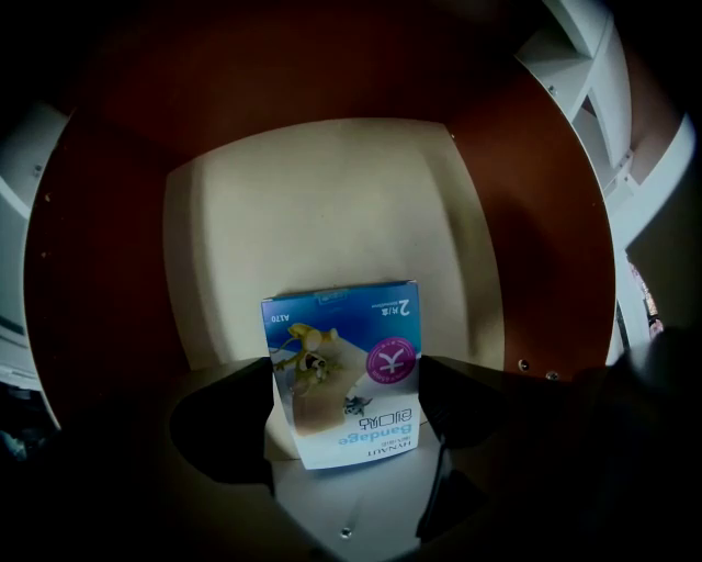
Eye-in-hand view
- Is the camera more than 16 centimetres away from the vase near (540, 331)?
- Not in frame.
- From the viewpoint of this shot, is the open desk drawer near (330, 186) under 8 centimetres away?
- No.
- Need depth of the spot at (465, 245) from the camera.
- 12.4 centimetres.
